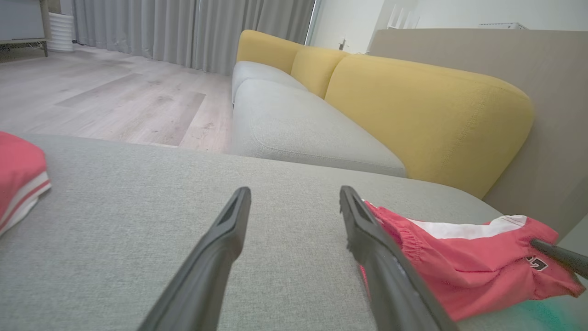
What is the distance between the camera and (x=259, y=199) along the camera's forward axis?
30.2 centimetres

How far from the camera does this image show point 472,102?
650 mm

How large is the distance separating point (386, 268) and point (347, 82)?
1.449 m

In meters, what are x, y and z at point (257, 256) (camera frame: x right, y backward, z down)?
(-0.036, -0.223, 0.081)

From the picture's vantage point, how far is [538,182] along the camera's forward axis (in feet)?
2.256

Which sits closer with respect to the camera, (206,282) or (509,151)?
(206,282)

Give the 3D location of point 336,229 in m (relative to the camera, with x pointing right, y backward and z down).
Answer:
(0.055, -0.288, 0.069)

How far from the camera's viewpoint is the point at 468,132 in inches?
25.93

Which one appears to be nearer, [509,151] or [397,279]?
[397,279]

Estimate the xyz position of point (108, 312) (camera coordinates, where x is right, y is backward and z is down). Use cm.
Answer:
(-13.2, -15.2, 9.8)

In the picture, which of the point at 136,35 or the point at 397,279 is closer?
the point at 397,279

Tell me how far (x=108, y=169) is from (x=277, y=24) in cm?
362.4

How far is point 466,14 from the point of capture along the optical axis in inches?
49.97

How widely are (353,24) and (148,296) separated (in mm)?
2432

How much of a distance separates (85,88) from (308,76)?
1695 millimetres

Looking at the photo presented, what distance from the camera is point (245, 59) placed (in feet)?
8.500

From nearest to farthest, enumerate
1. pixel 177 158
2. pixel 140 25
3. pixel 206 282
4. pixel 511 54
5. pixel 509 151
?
pixel 206 282, pixel 177 158, pixel 509 151, pixel 511 54, pixel 140 25

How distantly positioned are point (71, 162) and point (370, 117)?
3.501 ft

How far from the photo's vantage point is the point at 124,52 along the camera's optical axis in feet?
9.619

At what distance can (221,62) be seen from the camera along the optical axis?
10.710 ft

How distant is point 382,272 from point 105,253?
8.94 inches

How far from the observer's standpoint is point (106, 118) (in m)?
1.204

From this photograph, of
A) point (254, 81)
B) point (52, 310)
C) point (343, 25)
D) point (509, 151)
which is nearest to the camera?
point (52, 310)
